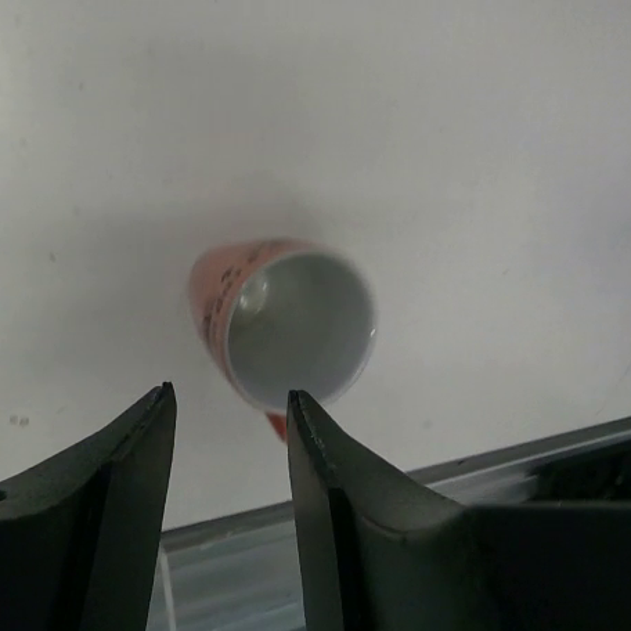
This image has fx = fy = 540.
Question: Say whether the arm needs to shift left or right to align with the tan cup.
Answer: For the tan cup, it's right.

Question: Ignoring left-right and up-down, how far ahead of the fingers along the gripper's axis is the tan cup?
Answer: The tan cup is 11.0cm ahead.

